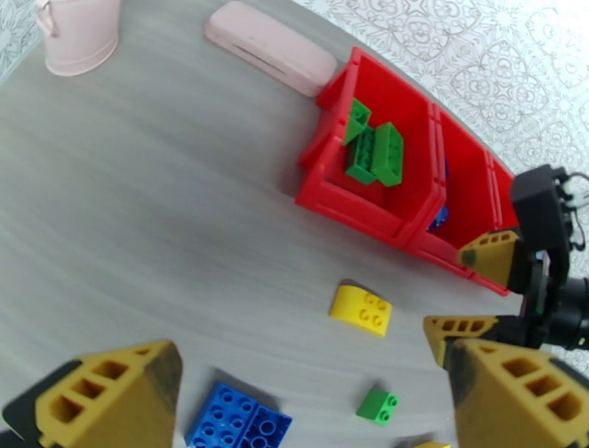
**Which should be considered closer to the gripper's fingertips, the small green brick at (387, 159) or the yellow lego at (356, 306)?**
the yellow lego

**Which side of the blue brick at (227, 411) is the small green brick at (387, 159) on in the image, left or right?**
right

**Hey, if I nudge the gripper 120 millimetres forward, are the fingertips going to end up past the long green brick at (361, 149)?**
no

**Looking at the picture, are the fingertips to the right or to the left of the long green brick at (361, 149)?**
left

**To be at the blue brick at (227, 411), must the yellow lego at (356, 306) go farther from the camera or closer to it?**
closer

